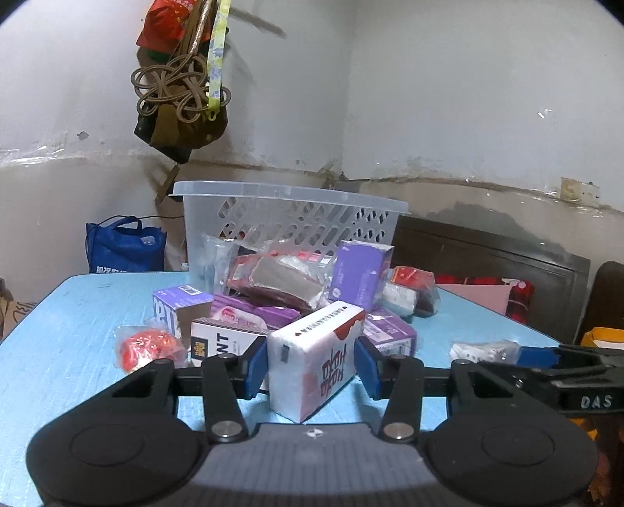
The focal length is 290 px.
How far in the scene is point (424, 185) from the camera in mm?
1151

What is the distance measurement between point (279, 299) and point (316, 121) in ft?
4.34

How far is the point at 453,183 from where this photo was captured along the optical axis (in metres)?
1.05

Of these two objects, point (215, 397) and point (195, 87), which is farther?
point (195, 87)

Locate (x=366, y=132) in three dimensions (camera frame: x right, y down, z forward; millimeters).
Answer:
(274, -729, 1327)

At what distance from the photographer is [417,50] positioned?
103.3 cm

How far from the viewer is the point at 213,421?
6.2cm

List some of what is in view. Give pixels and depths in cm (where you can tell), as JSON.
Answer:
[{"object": "blue bag", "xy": [125, 245], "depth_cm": 71.8}, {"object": "blue table", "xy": [59, 351]}, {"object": "red wrapped ball", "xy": [146, 349], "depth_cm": 14.9}, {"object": "white box", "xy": [222, 341], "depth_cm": 16.4}, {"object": "wall", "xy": [273, 97], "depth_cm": 107.9}, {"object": "dark headboard", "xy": [488, 257], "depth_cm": 93.3}]

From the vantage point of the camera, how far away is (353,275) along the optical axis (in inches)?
8.87

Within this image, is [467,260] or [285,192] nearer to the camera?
[285,192]

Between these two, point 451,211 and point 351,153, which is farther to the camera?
point 351,153

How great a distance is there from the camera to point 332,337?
0.15 m

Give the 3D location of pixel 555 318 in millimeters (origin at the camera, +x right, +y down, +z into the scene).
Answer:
(870, 150, 761)

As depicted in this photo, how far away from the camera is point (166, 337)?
0.16 meters

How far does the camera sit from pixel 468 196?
3.348 feet

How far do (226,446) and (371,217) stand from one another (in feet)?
1.02

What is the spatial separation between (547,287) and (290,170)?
1.16 meters

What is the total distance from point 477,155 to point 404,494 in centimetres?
124.7
